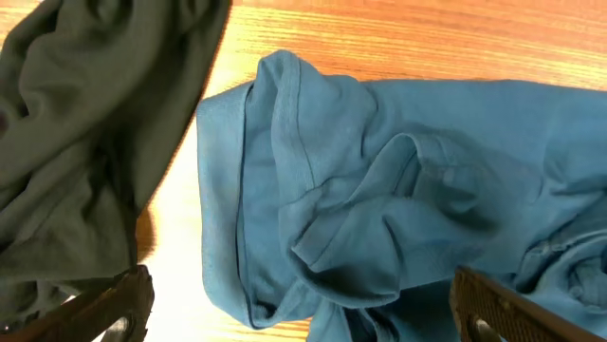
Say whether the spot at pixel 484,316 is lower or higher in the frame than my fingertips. lower
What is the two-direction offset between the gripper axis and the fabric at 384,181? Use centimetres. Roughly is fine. right by 6 centimetres and down by 4 centimetres
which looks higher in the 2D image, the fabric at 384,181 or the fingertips the fabric at 384,181
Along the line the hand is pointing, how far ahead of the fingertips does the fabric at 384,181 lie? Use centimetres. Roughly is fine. roughly 14 centimetres
